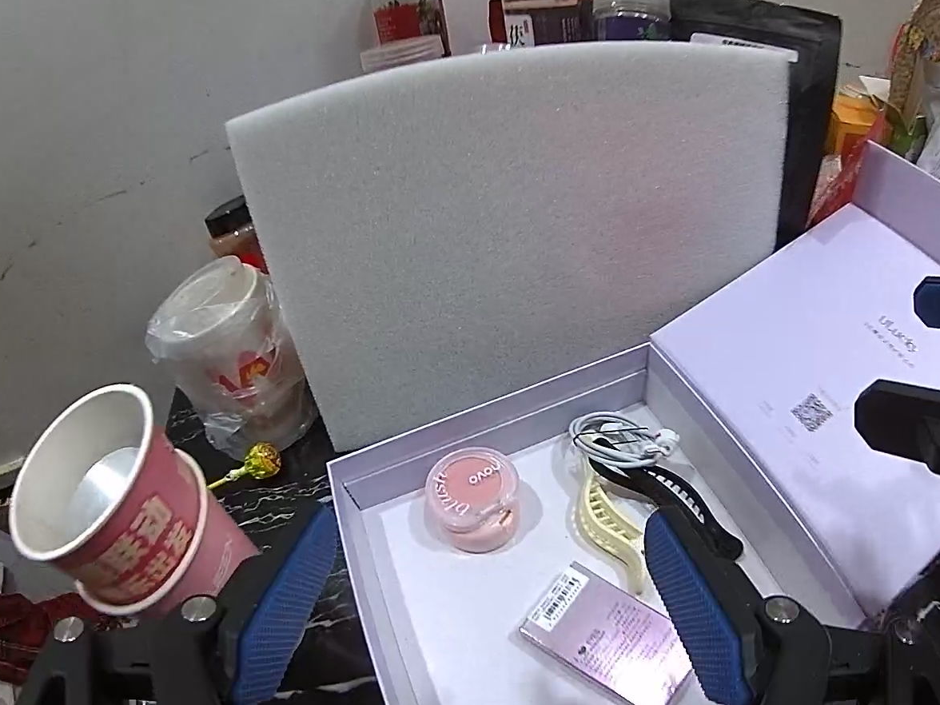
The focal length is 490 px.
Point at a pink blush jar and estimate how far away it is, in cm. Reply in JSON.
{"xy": [476, 498], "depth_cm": 27.6}
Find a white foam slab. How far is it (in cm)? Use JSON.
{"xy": [512, 222], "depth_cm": 27.1}
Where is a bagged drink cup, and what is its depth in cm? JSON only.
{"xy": [233, 350], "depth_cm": 29.6}
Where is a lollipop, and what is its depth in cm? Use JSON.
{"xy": [252, 462], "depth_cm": 33.3}
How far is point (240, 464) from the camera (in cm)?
36.0
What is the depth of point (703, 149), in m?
0.25
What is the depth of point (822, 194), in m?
0.28
